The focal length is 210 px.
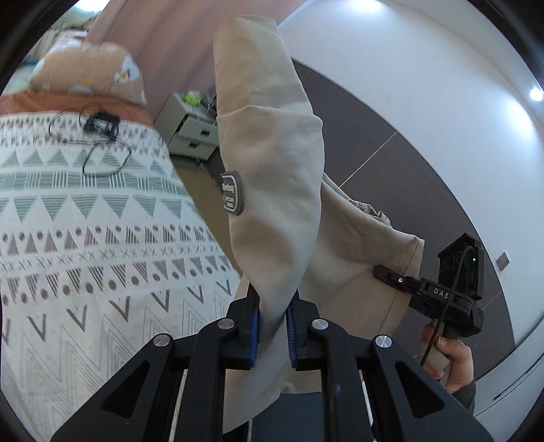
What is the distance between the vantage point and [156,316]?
0.287m

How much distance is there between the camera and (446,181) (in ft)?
2.610

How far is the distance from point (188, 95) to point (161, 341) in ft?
4.959

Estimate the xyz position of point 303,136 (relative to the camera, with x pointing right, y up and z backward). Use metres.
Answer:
(0.016, 0.044, -0.090)

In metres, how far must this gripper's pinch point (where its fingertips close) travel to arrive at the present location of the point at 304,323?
0.054

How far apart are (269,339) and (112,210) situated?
0.423 m

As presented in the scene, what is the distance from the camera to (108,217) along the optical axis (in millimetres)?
329

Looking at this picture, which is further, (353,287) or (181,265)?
(181,265)

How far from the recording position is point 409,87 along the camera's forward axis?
801mm

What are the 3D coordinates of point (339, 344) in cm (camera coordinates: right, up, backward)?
(2.5, -4.0, -6.3)

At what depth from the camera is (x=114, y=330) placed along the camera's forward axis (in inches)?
8.45

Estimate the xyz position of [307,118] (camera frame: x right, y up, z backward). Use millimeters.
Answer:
(19, 55, -91)

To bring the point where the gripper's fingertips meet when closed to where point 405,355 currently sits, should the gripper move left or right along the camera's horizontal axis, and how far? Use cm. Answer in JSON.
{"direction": "right", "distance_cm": 4.8}

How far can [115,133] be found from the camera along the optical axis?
0.461m

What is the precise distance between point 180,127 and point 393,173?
50.66 inches

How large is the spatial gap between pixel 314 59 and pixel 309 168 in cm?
151.5

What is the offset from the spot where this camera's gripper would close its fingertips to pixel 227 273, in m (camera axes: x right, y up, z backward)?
(-0.099, -0.067, -0.345)

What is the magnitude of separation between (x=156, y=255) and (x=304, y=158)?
0.372m

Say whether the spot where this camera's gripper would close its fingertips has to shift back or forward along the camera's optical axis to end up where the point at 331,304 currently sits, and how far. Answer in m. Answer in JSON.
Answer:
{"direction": "forward", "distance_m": 0.054}

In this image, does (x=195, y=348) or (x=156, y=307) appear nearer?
(x=195, y=348)

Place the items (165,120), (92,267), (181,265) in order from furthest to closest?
(165,120) > (181,265) > (92,267)

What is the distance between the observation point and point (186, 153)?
4.369 feet

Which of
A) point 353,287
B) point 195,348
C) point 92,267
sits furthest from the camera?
point 92,267

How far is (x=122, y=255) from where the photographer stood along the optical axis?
308 millimetres

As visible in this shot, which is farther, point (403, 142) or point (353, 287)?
point (403, 142)

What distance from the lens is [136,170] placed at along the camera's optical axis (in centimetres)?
46.2

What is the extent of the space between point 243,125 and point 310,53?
156.4 centimetres
